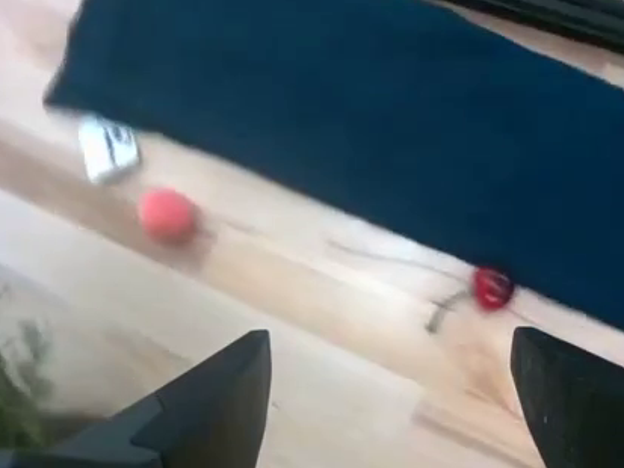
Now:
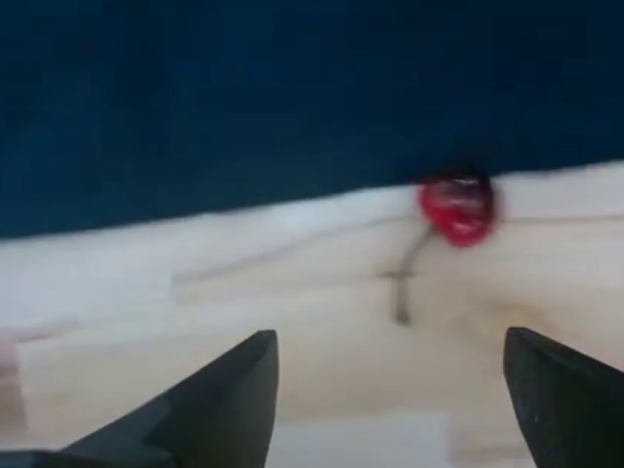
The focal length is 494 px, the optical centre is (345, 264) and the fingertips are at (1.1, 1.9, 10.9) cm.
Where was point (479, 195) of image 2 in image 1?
[505, 288]
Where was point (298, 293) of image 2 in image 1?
[385, 285]
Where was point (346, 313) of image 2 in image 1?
[402, 310]
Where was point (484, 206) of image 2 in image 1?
[505, 294]
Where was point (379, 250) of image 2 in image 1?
[438, 288]
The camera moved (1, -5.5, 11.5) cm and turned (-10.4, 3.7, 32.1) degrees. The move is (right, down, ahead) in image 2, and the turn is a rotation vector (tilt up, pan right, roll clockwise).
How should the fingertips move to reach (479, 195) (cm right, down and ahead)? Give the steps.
In image 1: (505, 288)
Lens distortion: small
Without the rotation = (505, 288) rotated by (10.4, -3.7, -32.1) degrees = (439, 122)
Disparity in y = 122 - 195 = -73 px
Pixels from centre = 122 - 264 = -142 px
Depth = (focal length * move down - pixels from centre * move ahead) / disparity = (494 * (-5.5) - (-142) * 11.5) / (-73) = (-2717 - (-1633)) / (-73) = -1084 / (-73) = 14.8 cm
Right of the camera = (x - centre x) * depth / focal length = (479 - 345) * 14.8 / 494 = 4.0 cm
Down from the camera = (y - centre y) * depth / focal length = (195 - 264) * 14.8 / 494 = -2.1 cm
From the fingertips = (right, down, depth) - fingertips = (4.0, -2.1, 14.8) - (1.1, 1.9, 10.9) = (2.9, -4.0, 3.9) cm
Between the fingers? no
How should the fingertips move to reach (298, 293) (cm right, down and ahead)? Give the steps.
In image 1: (385, 285)
Lens distortion: small
Without the rotation = (385, 285) rotated by (10.4, -3.7, -32.1) degrees = (335, 184)
Disparity in y = 184 - 293 = -109 px
Pixels from centre = 184 - 264 = -80 px
Depth = (focal length * move down - pixels from centre * move ahead) / disparity = (494 * (-5.5) - (-80) * 11.5) / (-109) = (-2717 - (-920)) / (-109) = -1797 / (-109) = 16.5 cm
Right of the camera = (x - centre x) * depth / focal length = (298 - 345) * 16.5 / 494 = -1.6 cm
Down from the camera = (y - centre y) * depth / focal length = (293 - 264) * 16.5 / 494 = 1.0 cm
From the fingertips = (right, down, depth) - fingertips = (-1.6, 1.0, 16.5) - (1.1, 1.9, 10.9) = (-2.7, -0.9, 5.6) cm
Between the fingers? no
